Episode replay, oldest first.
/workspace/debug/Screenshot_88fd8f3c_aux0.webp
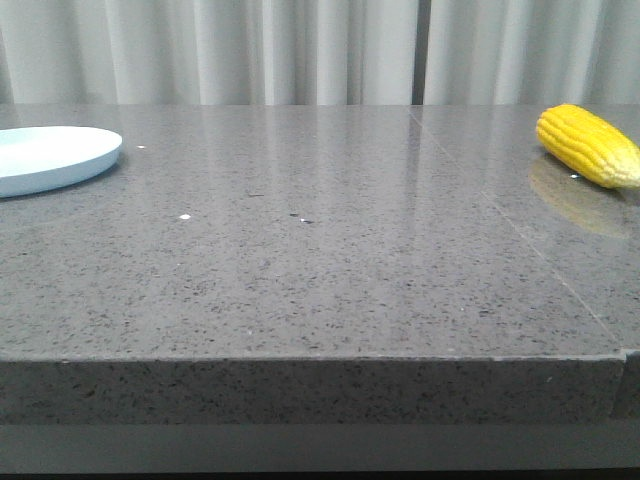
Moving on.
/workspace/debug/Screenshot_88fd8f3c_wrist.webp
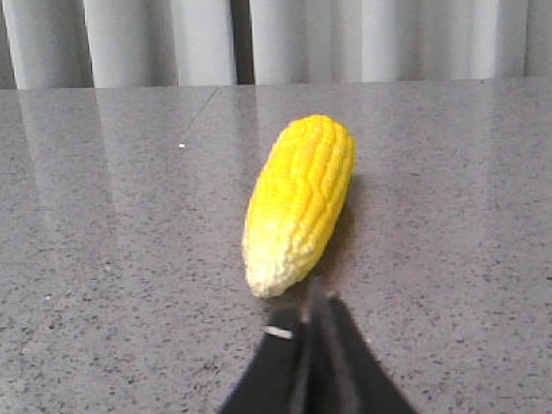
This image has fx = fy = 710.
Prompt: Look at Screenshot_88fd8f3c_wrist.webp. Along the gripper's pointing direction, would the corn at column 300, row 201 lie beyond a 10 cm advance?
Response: yes

